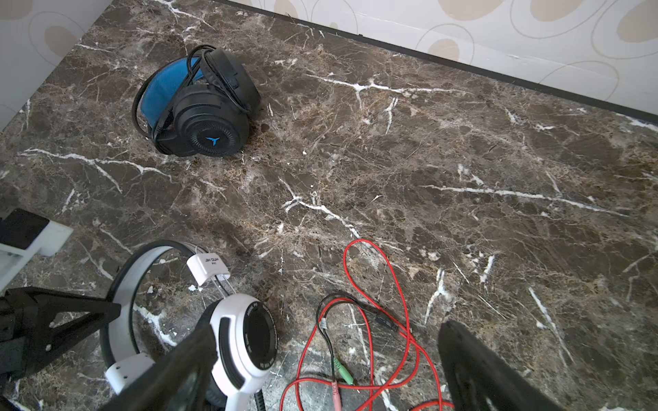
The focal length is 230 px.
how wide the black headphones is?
~0.165m
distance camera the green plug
~0.286m
